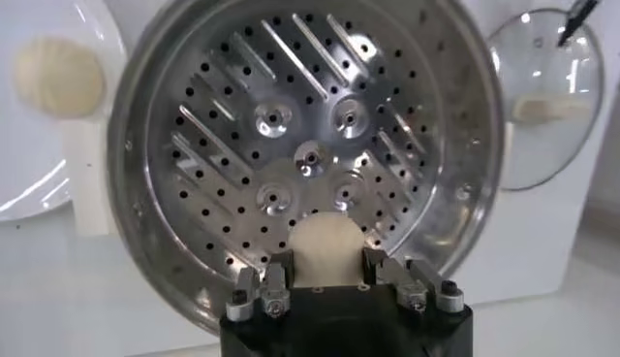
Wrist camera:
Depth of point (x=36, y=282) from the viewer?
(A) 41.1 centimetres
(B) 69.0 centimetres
A
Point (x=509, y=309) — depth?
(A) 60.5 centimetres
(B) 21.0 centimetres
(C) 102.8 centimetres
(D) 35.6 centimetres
A
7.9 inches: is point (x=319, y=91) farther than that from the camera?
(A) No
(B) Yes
B
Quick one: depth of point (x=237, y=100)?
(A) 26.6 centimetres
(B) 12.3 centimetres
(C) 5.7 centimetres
A
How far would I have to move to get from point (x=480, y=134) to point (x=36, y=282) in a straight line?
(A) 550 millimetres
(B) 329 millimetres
A
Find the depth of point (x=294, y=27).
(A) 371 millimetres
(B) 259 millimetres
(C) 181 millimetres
B
